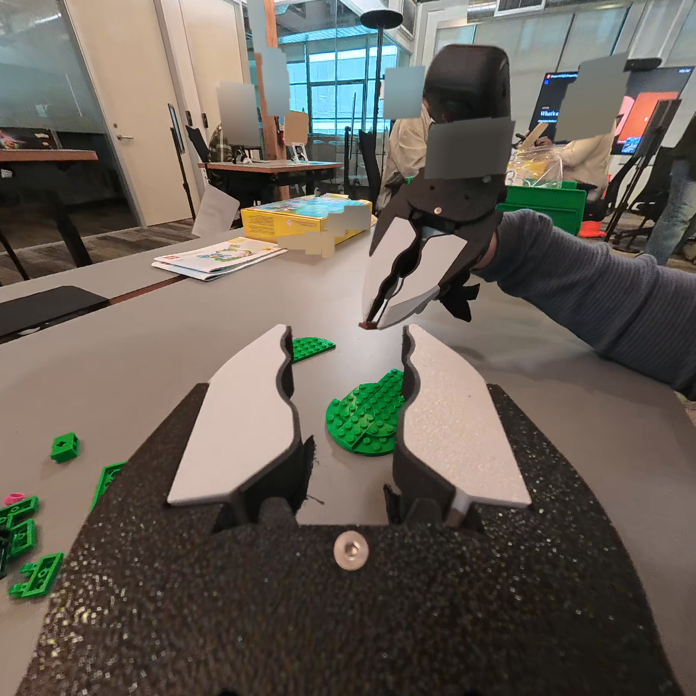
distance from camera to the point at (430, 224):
9.6 in
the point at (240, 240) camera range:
24.0 in
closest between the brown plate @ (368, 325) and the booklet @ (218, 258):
the brown plate
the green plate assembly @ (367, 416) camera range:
8.4 in
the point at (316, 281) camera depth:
17.7 in
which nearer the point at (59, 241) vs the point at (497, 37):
the point at (59, 241)
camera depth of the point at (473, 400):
3.4 in
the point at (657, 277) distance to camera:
10.0 in
